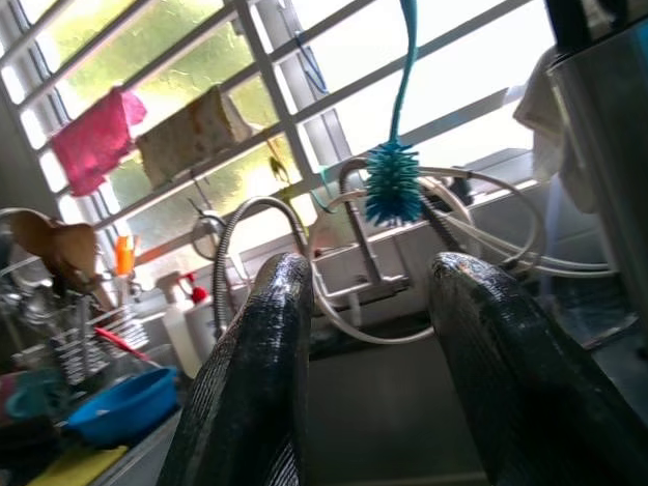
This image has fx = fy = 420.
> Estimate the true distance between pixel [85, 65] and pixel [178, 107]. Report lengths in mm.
267
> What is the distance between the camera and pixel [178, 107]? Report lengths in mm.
766
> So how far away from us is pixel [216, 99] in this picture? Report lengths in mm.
699
